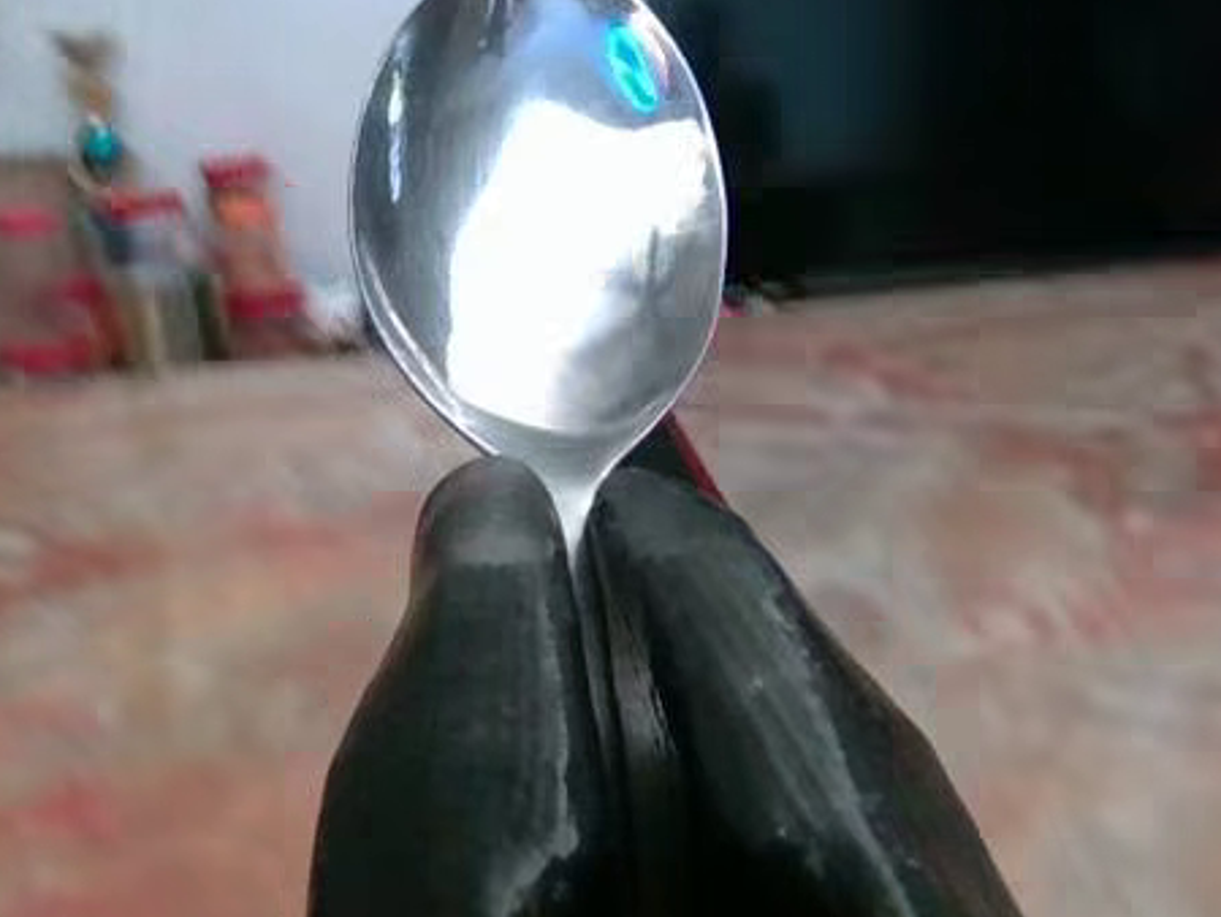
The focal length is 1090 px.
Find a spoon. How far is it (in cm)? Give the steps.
Pixel: (541, 204)
Edge pixels: (384, 66), (703, 356)
Size in pixels = √((703 - 384)² + (356 - 66)²) = 431 px
True size ≈ 4.6 cm
Distance = focal length · true size / size in pixels = 1090 · 4.6 / 431 = 11.6 cm
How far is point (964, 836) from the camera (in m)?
0.061
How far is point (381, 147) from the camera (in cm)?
11.6
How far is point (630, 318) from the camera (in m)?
0.118
